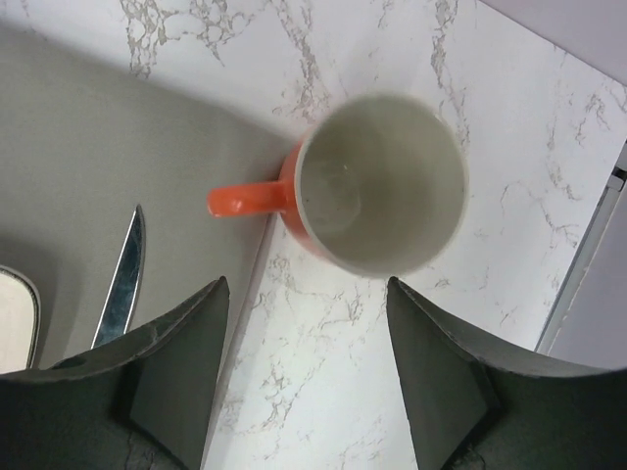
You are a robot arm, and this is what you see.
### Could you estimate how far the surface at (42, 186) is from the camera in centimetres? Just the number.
22.2

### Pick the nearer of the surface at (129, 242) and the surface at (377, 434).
surface at (129, 242)

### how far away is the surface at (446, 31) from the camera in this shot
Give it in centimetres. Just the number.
26.5

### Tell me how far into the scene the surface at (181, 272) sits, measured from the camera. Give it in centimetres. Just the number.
24.9

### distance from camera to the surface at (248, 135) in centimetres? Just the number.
24.2

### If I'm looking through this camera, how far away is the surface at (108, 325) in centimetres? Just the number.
24.5

